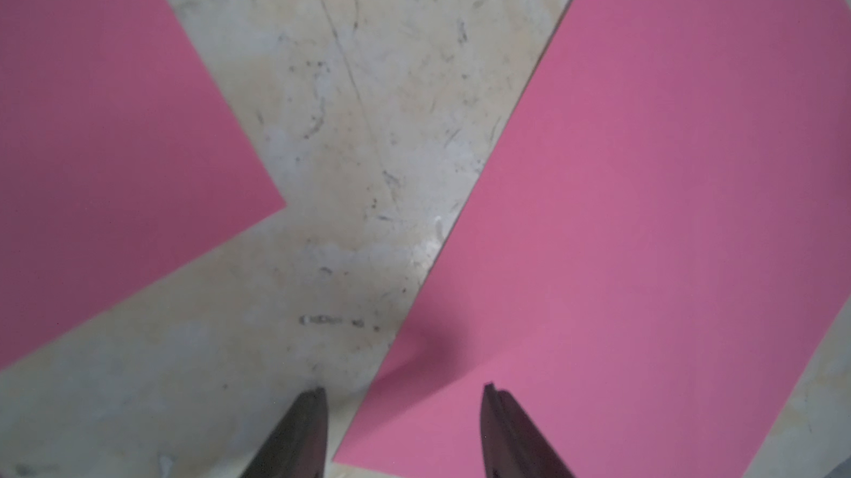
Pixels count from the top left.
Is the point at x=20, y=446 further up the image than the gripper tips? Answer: no
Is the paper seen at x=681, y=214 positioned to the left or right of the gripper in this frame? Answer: right
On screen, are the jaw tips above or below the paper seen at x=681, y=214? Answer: below
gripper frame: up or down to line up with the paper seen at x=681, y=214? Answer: up
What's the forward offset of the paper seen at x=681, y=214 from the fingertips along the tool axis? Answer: approx. 1.5 inches
